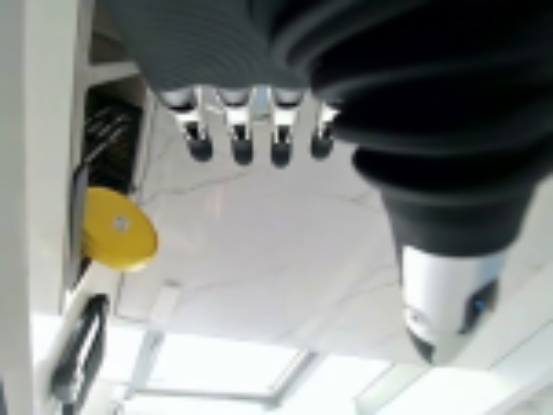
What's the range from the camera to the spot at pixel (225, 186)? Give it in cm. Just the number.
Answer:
81.9
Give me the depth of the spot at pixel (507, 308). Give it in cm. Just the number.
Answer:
120.4
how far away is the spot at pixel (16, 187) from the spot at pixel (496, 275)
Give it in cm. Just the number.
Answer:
30.4
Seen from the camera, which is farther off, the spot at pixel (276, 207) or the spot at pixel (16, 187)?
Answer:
spot at pixel (276, 207)
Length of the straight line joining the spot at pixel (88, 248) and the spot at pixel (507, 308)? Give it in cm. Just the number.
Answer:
156.6
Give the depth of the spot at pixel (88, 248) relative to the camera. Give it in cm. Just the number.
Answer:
41.8
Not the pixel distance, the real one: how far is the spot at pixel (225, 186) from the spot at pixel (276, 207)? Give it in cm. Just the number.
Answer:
18.0
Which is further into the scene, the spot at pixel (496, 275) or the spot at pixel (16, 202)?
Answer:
spot at pixel (16, 202)
